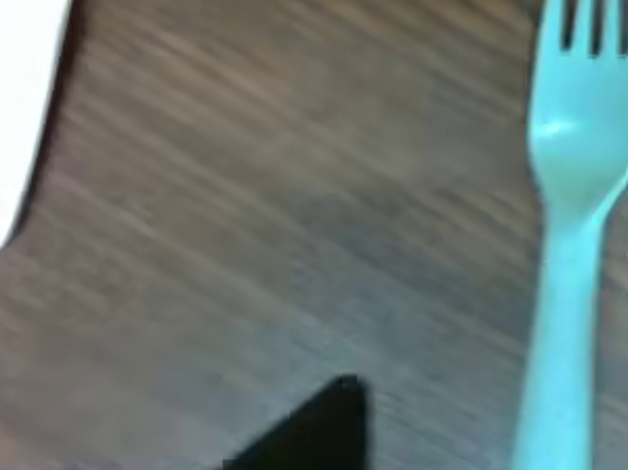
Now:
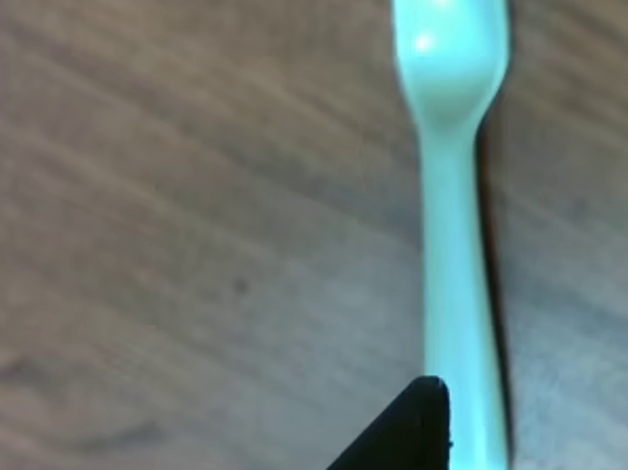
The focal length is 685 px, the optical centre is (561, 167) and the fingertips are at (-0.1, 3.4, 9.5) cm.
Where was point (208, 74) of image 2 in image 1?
[340, 166]
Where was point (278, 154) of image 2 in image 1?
[402, 250]
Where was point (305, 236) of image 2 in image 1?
[419, 338]
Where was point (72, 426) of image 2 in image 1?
out of view
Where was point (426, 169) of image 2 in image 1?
[548, 244]
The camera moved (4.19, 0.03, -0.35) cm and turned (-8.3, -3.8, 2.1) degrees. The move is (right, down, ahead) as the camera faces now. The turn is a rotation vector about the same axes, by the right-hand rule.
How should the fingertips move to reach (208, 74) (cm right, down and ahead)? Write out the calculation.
Match in image 1: (340, 166)
Lens distortion: small
Without the rotation = (340, 166) rotated by (8.3, 3.8, -2.1) degrees = (386, 74)
Parallax in x = 386 - 208 = 178 px
Pixels from centre = 386 - 561 = -175 px
Depth = (focal length * move right - pixels from centre * move ahead) / parallax = (685 * 4.19 - (-175) * (-0.35)) / 178 = (2870.15 - 61.25) / 178 = 2808.9 / 178 = 15.8 cm
Right of the camera = (x - centre x) * depth / focal length = (208 - 561) * 15.8 / 685 = -8.1 cm
Down from the camera = (y - centre y) * depth / focal length = (74 - 167) * 15.8 / 685 = -2.1 cm
From the fingertips = (right, down, depth) - fingertips = (-8.1, -2.1, 15.8) - (-0.1, 3.4, 9.5) = (-8.0, -5.5, 6.3) cm
Would closing now pinch that exact spot? no
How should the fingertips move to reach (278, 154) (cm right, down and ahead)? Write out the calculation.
Match in image 1: (402, 250)
Lens distortion: small
Without the rotation = (402, 250) rotated by (8.3, 3.8, -2.1) degrees = (452, 155)
Parallax in x = 452 - 278 = 174 px
Pixels from centre = 452 - 561 = -109 px
Depth = (focal length * move right - pixels from centre * move ahead) / parallax = (685 * 4.19 - (-109) * (-0.35)) / 174 = (2870.15 - 38.15) / 174 = 2832 / 174 = 16.3 cm
Right of the camera = (x - centre x) * depth / focal length = (278 - 561) * 16.3 / 685 = -6.7 cm
Down from the camera = (y - centre y) * depth / focal length = (154 - 167) * 16.3 / 685 = -0.3 cm
From the fingertips = (right, down, depth) - fingertips = (-6.7, -0.3, 16.3) - (-0.1, 3.4, 9.5) = (-6.6, -3.7, 6.8) cm
Would closing now pinch that exact spot? no
